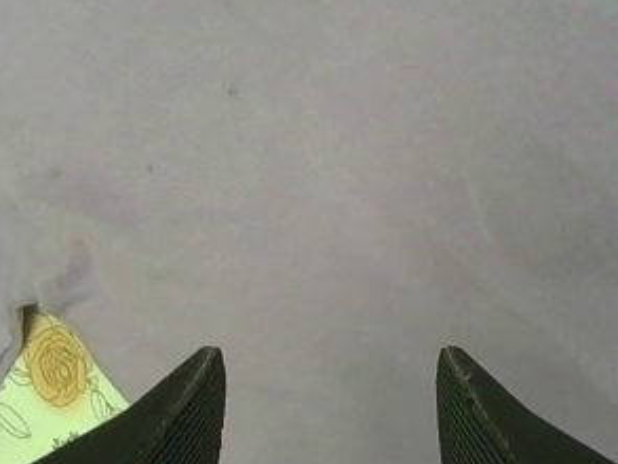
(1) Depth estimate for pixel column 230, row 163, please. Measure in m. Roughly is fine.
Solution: Pixel column 230, row 163 lies at roughly 0.24 m from the camera.
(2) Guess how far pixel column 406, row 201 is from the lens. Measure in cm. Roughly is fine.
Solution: The estimated depth of pixel column 406, row 201 from the camera is 22 cm.
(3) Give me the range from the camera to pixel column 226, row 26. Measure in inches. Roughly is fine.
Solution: The depth of pixel column 226, row 26 is 10 in.
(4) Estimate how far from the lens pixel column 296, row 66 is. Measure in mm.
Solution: The z-distance from the camera to pixel column 296, row 66 is 234 mm.
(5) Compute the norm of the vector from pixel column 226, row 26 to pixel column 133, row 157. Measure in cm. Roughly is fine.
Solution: Going straight from pixel column 226, row 26 to pixel column 133, row 157 covers 5 cm.
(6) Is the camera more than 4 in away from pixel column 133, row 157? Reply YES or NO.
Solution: YES
